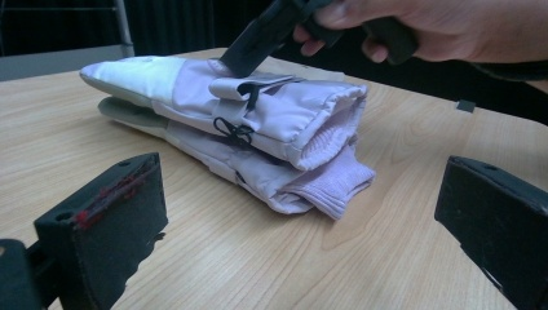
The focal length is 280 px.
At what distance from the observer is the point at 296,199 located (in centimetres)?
18.4

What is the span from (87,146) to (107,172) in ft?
0.692

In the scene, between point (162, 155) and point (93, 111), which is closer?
point (162, 155)

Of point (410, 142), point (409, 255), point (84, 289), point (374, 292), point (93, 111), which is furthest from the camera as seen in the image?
point (93, 111)

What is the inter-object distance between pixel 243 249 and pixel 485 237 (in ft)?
0.388

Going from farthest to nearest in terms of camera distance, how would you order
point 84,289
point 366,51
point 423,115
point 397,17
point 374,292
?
point 423,115 → point 366,51 → point 397,17 → point 374,292 → point 84,289

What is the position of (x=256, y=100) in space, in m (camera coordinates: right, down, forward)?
(-0.010, -0.034, 0.175)

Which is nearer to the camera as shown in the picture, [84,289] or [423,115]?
[84,289]

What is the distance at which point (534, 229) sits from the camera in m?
0.063

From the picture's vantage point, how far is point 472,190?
7.8cm

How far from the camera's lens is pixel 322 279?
147mm

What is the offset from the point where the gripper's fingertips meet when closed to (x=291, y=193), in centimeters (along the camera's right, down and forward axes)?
(0.1, 1.8, 6.8)

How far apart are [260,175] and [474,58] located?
183mm

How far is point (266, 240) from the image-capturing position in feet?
0.550

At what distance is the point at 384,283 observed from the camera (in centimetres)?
14.7

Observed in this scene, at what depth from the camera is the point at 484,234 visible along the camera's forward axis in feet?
0.246

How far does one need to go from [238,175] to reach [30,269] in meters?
0.148

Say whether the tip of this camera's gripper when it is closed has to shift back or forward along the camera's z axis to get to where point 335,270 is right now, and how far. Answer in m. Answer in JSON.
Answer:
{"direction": "forward", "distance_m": 0.040}

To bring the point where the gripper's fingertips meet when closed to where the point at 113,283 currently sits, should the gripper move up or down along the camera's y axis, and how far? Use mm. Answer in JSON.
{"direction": "down", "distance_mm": 24}

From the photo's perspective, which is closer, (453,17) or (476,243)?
(476,243)

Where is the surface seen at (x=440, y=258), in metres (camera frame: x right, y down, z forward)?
(0.098, 0.061, 0.163)

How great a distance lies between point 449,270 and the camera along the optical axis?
0.156m

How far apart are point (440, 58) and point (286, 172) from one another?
15.8cm

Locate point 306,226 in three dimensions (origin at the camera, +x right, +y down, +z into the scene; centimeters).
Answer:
(2.2, 4.6, 17.9)

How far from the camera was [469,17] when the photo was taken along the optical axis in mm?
182

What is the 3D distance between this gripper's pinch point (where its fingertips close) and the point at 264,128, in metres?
0.061

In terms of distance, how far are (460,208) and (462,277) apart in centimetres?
10.0
